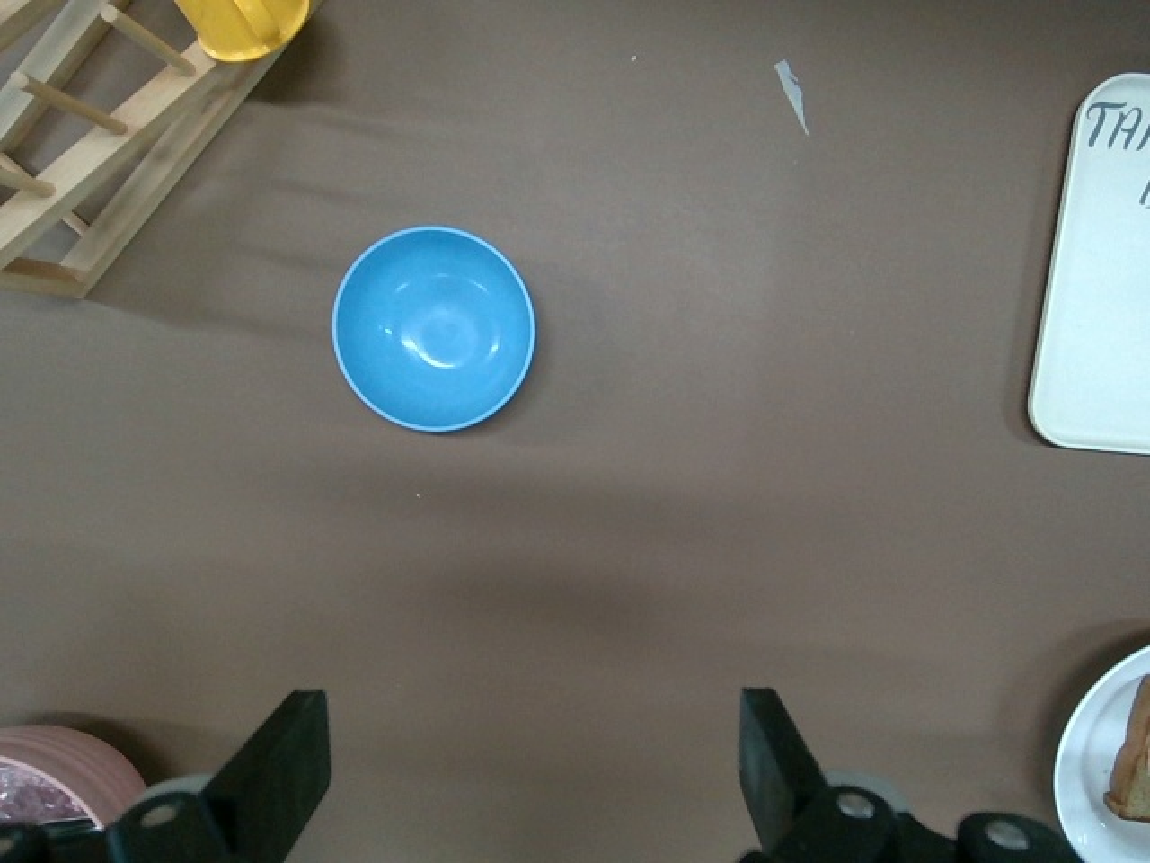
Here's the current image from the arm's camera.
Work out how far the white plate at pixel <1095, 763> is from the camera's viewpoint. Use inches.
21.5 inches.
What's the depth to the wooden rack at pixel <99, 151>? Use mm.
422 millimetres.
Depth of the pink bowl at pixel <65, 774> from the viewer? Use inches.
18.5 inches.
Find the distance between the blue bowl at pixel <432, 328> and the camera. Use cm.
49.5 centimetres.
